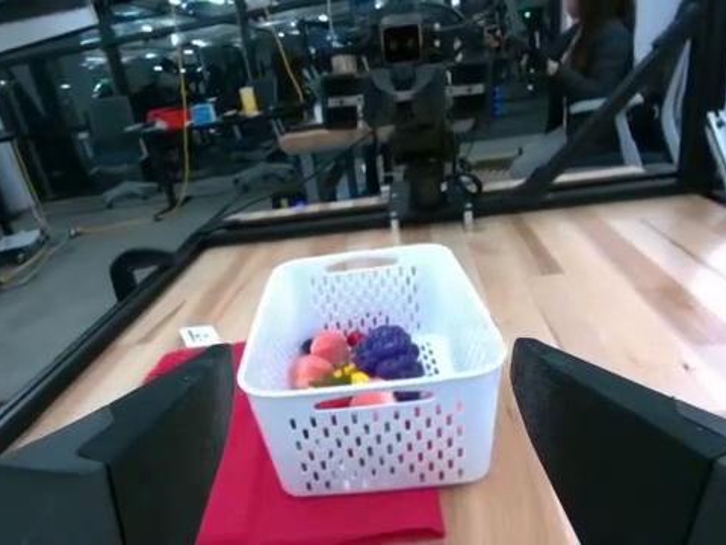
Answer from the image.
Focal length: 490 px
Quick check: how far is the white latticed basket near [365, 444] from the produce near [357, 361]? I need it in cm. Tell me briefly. distance from the white latticed basket near [365, 444] to the produce near [357, 361] is roughly 10.5cm
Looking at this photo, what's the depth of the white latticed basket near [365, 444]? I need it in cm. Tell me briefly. In this image, the depth of the white latticed basket near [365, 444] is roughly 28.2cm.
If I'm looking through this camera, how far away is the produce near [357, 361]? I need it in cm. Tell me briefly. The distance between the lens and the produce near [357, 361] is 38.2cm.
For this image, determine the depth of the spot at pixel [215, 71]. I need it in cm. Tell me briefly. The camera sees the spot at pixel [215, 71] at a depth of 449.5cm.
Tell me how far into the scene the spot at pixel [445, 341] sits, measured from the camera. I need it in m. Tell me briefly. Along the camera's viewing axis, the spot at pixel [445, 341] is 0.450m out.
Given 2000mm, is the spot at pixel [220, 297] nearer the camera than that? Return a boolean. true
